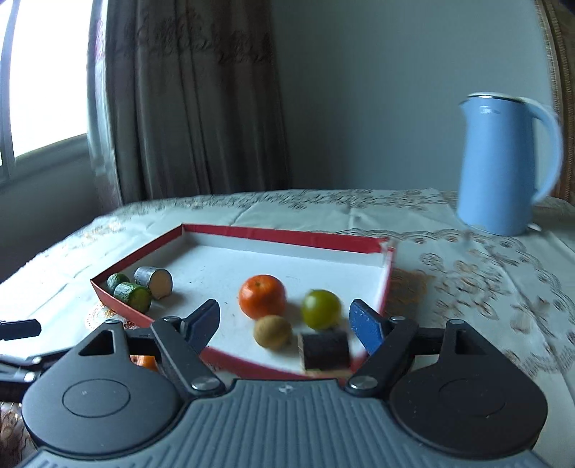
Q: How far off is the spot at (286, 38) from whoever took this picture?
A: roughly 1079 millimeters
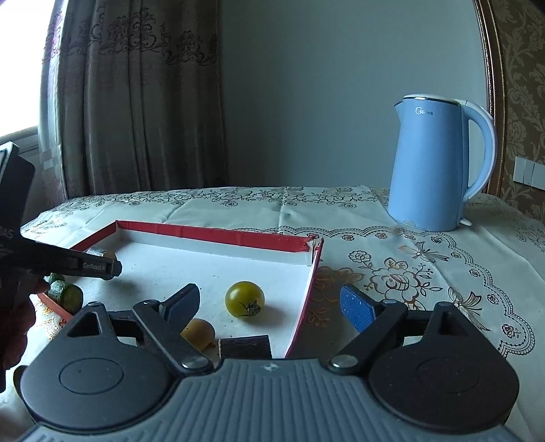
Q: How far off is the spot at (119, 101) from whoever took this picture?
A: roughly 747 millimeters
